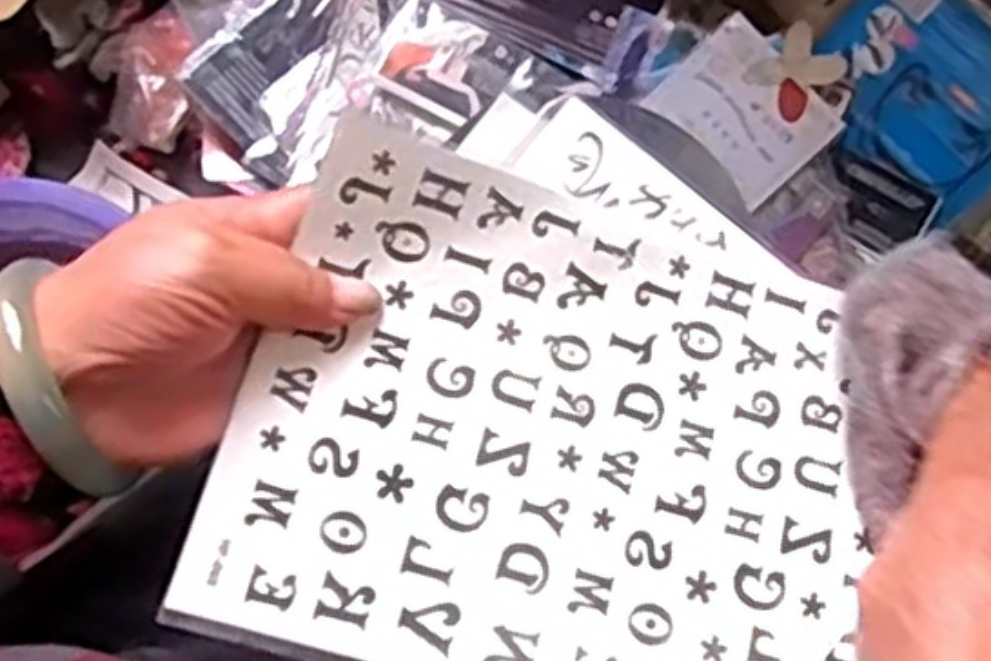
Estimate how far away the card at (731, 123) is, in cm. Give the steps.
Opposite edges: (692, 49), (809, 162)
Actual size ≈ 10.8 cm
Size in the image = sqrt((809 - 692)^2 + (162 - 49)^2) = 163 px
Focal length ≈ 1140 px
Distance from the camera = focal length * actual size / size in the image = 1140 * 10.8 / 163 = 75.5 cm
